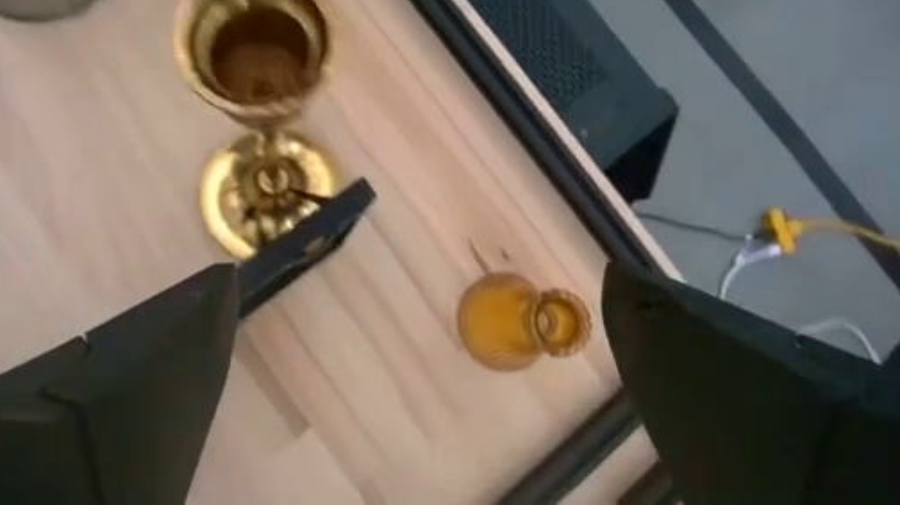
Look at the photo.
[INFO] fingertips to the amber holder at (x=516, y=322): Right: 8 centimeters, down: 15 centimeters, forward: 21 centimeters
